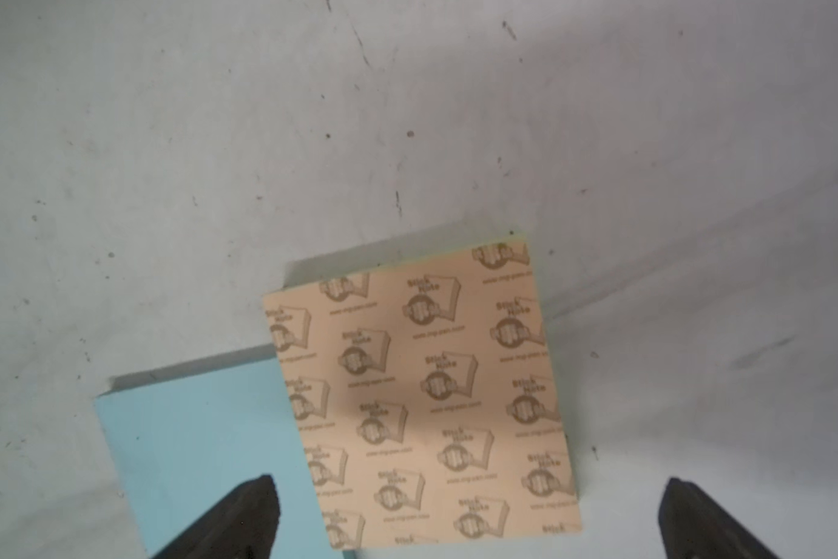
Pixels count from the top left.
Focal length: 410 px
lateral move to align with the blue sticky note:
left: 0.089 metres
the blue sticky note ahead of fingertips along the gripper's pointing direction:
0.035 metres
